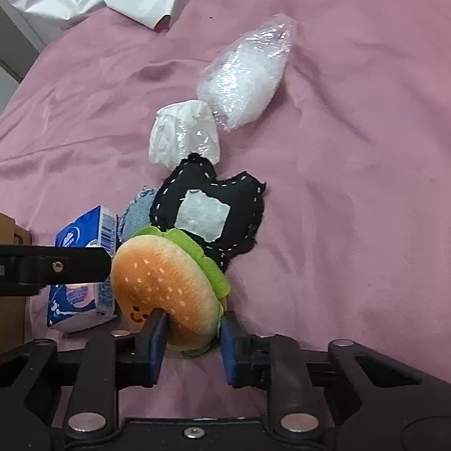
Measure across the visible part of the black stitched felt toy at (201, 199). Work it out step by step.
Physical size ≈ 5.7 cm
Endpoints: (167, 178), (254, 234)
Apparent size = √((254 − 167)² + (234 − 178)²) = 103 px
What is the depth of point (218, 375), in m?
0.159
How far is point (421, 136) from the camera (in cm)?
15.7
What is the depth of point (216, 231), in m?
0.179
